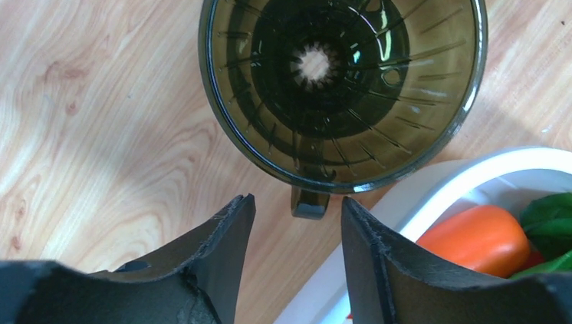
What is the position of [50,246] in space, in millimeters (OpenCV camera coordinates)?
(-152, 54, 216)

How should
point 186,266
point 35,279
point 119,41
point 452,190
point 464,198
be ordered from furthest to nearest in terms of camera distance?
point 464,198, point 119,41, point 452,190, point 186,266, point 35,279

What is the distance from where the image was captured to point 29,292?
33 mm

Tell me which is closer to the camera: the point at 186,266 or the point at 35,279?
the point at 35,279

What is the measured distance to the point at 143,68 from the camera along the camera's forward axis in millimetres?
194

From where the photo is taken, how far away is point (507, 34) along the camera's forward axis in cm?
20.0

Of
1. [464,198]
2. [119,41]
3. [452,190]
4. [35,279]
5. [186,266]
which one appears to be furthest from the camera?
[464,198]

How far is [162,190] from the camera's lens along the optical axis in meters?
0.212

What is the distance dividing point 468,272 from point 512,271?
15.1cm

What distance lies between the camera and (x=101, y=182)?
0.684 ft

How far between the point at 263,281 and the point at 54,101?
17.1 cm

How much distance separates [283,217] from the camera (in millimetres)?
220

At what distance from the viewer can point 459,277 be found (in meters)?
0.066

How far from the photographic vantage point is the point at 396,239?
0.095 meters

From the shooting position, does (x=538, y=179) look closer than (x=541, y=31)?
Yes

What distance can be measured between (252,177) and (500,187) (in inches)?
6.22

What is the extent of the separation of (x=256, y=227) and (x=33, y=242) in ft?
0.468

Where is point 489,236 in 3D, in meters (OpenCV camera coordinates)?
(0.119, 0.044, 0.188)

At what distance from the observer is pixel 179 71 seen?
0.643 feet

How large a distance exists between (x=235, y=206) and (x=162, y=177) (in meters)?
0.100

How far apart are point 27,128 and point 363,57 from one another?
0.650ft

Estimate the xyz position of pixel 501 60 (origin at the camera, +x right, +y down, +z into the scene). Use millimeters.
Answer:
(136, -64, 204)

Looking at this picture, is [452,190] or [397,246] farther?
[452,190]
